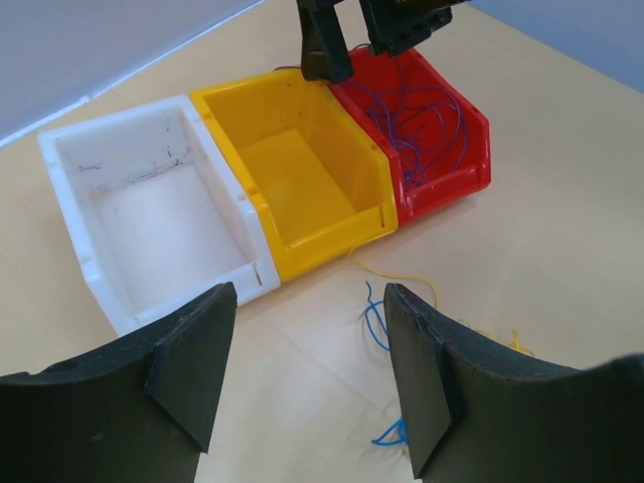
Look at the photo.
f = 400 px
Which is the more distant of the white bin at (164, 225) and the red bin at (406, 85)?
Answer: It's the red bin.
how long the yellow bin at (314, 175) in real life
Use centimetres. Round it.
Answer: Best guess, 18 centimetres.
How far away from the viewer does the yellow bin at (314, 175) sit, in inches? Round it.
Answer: Looks like 16 inches.
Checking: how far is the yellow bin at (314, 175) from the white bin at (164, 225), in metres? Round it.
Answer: Roughly 0.16 metres.
